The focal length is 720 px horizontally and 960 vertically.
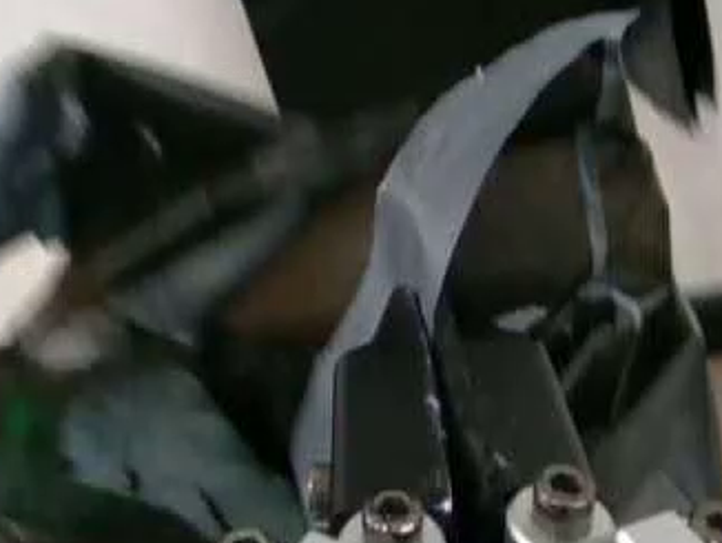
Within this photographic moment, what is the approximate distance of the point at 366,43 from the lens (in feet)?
1.592

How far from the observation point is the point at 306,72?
49.1 cm

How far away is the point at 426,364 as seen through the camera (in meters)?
0.117

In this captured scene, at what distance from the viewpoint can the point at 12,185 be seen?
9.20 inches

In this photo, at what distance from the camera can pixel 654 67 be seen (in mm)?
442

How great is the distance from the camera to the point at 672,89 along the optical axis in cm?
43.9

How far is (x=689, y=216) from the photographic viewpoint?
21.73 inches

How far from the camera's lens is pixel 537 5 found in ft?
1.571

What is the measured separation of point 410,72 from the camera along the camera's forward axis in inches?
19.52
